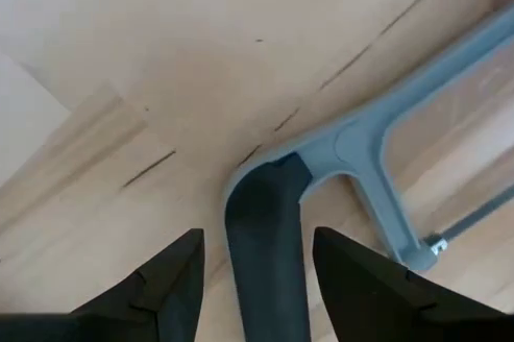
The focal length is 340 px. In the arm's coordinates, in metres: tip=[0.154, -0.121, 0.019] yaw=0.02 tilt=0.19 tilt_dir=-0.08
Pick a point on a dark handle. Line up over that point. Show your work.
Dark handle: at (268, 257)
Where the gripper would land: (252, 229)
Gap right in the image ≈ 0.006 m
Gap up in the image ≈ -0.011 m
Image right, in the arm's axes = (cos(yaw), sin(yaw)) = (cos(0.02), sin(0.02)) = (1.000, 0.020)
Image up, in the arm's axes = (-sin(yaw), cos(yaw)) = (-0.020, 1.000)
Move = gap right · image right + gap up · image up = 0.006 · (1.000, 0.020) + (-0.011) · (-0.020, 1.000) = (0.006, -0.011) m
New position = tip + move = (0.154, -0.121) + (0.006, -0.011) = (0.160, -0.132) m
Length of the move = √(0.006² + (-0.011)²) = 0.013 m
Lined up to begin with (within 0.02 m)? 0.013 < 0.02, so yes
